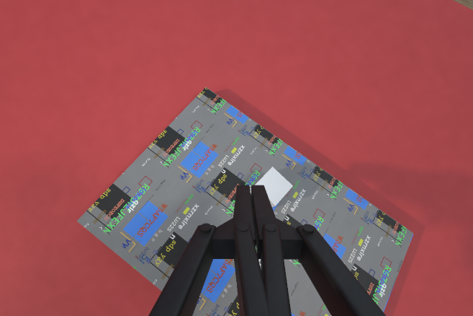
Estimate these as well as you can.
- How far apart sideways are the gripper tips and the block, and in what direction?
- Right by 1.9 cm.
- What's the approach distance from the fingertips to the book?
A. 3.8 cm
B. 6.2 cm
C. 2.4 cm
- A
- So is the book left of the fingers, or right of them?
A. right
B. left
- B
- Along the line the hand is pointing, how far ahead of the fingertips does the block lie?
- 3.0 cm.
- Distance of pixel (x=129, y=172) from the gripper fingertips?
A. 9.5 cm
B. 41.7 cm
C. 19.9 cm
D. 4.5 cm
- A
